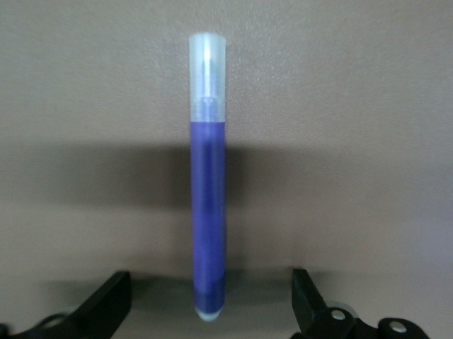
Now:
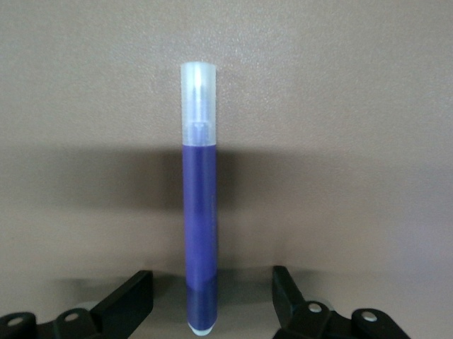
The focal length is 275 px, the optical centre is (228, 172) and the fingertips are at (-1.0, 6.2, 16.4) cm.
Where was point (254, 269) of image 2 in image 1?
[265, 269]
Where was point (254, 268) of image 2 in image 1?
[265, 269]
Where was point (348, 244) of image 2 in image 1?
[365, 242]
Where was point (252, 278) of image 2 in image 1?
[263, 279]
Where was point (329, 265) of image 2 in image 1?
[345, 265]
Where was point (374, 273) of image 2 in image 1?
[391, 274]
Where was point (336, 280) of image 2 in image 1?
[353, 281]
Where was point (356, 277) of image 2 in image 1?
[373, 278]
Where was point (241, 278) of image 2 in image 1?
[250, 279]
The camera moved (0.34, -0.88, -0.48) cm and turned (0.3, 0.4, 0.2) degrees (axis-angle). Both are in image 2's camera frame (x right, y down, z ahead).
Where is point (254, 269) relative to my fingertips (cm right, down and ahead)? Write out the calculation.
In image 1: (265, 269)
Lens distortion: small
Without the rotation = (265, 269) rotated by (-0.3, -0.4, -0.2) degrees = (263, 270)
Disparity in x = 263 - 254 = 9 px, too small to triangulate
Depth ≈ 14.5 cm
Right of the camera = (x - centre x) · depth / focal length = (254 - 228) · 14.5 / 275 = 1.4 cm
Down from the camera = (y - centre y) · depth / focal length = (269 - 172) · 14.5 / 275 = 5.1 cm
From the fingertips = (right, down, depth) - fingertips = (1.4, 5.1, 14.5) - (-1.0, 6.2, 16.4) = (2.4, -1.1, -1.9) cm
If I closed now, would that point be between the fingertips? maybe
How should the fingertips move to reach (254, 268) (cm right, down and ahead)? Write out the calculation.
In image 1: (265, 269)
Lens distortion: small
Without the rotation = (265, 269) rotated by (-0.3, -0.4, -0.2) degrees = (263, 270)
Disparity in x = 263 - 254 = 9 px, too small to triangulate
Depth ≈ 14.5 cm
Right of the camera = (x - centre x) · depth / focal length = (254 - 228) · 14.5 / 275 = 1.4 cm
Down from the camera = (y - centre y) · depth / focal length = (268 - 172) · 14.5 / 275 = 5.1 cm
From the fingertips = (right, down, depth) - fingertips = (1.4, 5.1, 14.5) - (-1.0, 6.2, 16.4) = (2.4, -1.1, -1.9) cm
If I closed now, would that point be between the fingertips? maybe
